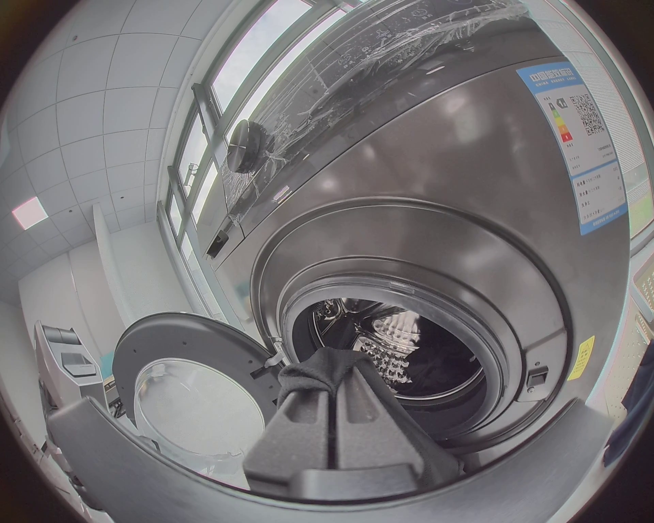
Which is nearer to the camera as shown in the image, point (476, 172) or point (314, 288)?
point (476, 172)

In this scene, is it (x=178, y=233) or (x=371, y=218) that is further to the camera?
(x=178, y=233)

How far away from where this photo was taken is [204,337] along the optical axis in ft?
0.853

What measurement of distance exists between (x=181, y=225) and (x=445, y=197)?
361.5 centimetres

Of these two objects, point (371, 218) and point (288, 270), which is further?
point (288, 270)

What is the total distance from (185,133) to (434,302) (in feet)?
9.221

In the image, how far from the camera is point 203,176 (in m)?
1.632

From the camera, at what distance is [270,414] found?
0.911 feet

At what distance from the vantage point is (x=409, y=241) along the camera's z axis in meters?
0.125

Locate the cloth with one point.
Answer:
(321, 365)

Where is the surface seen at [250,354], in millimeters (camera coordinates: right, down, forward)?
(-139, 171, 283)

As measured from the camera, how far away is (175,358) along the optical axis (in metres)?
0.240

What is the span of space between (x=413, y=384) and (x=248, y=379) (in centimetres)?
33.5

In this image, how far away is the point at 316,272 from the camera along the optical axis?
0.192m

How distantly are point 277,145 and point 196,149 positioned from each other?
7.608 ft

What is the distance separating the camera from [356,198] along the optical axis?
0.422 ft

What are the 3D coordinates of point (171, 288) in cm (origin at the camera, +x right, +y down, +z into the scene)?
(-309.0, 56.1, 276.9)

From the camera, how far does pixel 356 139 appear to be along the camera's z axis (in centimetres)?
10.8
